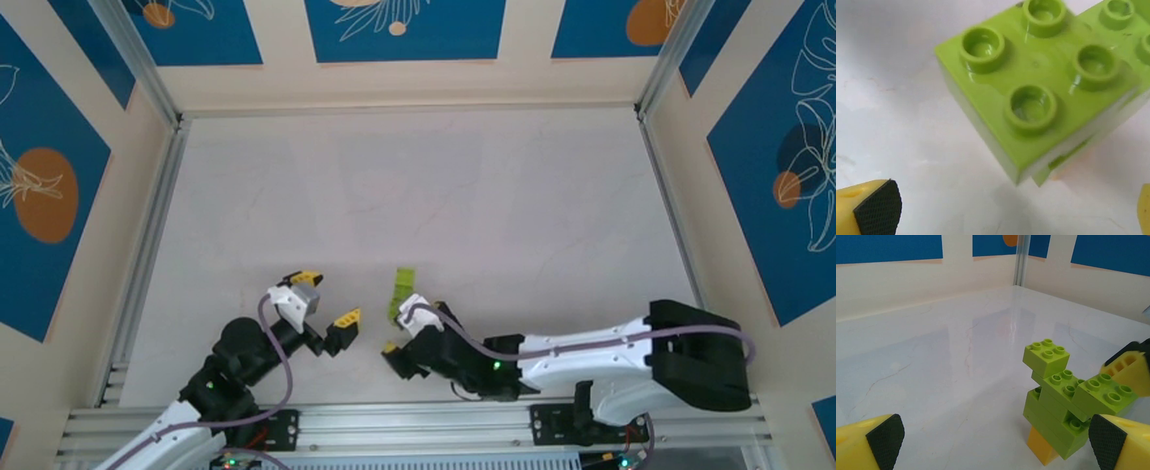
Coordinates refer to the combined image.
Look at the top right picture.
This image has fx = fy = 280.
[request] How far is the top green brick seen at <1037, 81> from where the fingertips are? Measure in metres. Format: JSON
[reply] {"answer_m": 0.051}
